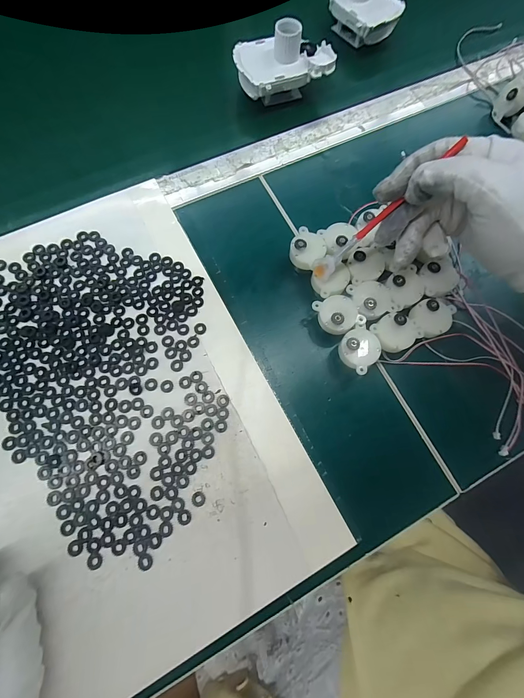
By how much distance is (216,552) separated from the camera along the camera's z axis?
227 millimetres

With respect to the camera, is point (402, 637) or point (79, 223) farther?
point (79, 223)

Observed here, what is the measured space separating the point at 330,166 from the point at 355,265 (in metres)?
0.137

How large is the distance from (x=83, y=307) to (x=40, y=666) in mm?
253

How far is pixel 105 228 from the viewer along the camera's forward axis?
0.292 meters

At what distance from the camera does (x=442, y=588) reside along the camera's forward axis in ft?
0.690

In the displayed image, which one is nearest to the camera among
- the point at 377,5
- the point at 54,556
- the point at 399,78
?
the point at 54,556

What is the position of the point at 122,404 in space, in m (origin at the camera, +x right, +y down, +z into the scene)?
(-0.116, 0.046, 0.250)

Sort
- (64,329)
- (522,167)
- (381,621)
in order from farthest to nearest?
1. (64,329)
2. (381,621)
3. (522,167)

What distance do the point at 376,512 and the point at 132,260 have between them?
303 mm

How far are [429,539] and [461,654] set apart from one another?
0.583 ft

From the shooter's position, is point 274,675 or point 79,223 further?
point 79,223

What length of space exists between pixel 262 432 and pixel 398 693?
0.163 metres

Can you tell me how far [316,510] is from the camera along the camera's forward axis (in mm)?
238

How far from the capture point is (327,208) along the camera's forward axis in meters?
0.308

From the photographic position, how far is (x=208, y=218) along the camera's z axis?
303 millimetres

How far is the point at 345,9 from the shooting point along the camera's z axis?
0.348 meters

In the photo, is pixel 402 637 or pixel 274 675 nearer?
pixel 402 637

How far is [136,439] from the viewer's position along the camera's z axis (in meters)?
0.244

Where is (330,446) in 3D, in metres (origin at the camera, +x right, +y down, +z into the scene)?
(0.057, 0.081, 0.251)

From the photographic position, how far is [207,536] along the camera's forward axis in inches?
8.97

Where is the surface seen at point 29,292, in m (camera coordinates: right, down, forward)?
(-0.208, -0.051, 0.270)

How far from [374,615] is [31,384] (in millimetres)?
311
